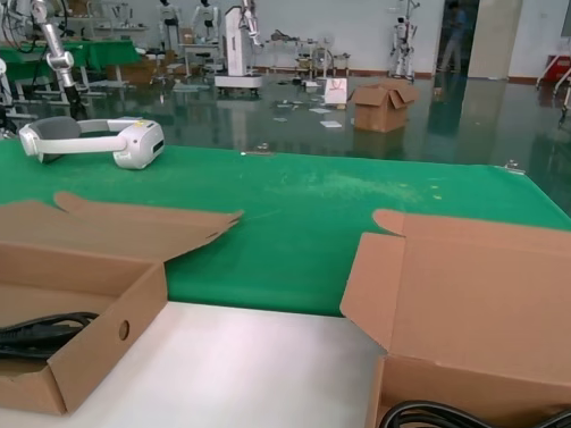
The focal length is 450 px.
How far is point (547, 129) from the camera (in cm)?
413.4
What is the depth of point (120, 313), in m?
0.401
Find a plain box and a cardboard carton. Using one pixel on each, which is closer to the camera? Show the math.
Plain box: at (513, 324), depth ≈ 37.1 cm
Cardboard carton: at (383, 102), depth ≈ 347.3 cm
Compare the depths: 37.1 < 347.3
Closer to the camera: plain box
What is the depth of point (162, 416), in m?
0.353
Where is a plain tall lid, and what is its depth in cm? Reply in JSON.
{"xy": [150, 233], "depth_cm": 58.3}
